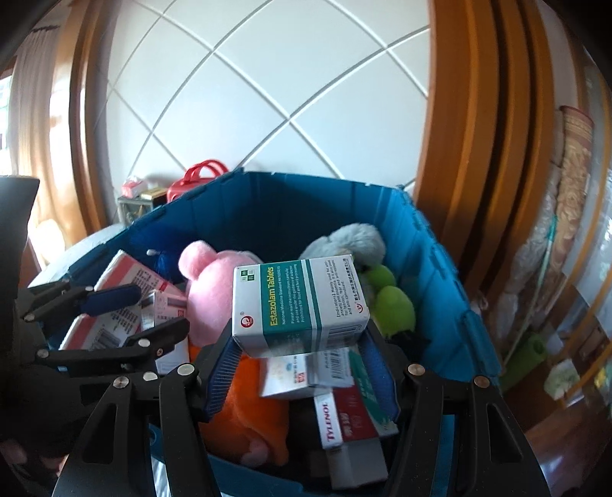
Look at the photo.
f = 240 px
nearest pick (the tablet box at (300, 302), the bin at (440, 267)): the tablet box
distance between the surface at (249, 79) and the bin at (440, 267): 77.5 centimeters
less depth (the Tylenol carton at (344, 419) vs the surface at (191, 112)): the Tylenol carton at (344, 419)
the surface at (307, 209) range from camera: 55.7 centimeters
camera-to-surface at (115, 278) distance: 15.3 centimeters
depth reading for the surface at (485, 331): 12.7 centimeters
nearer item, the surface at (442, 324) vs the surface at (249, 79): the surface at (442, 324)
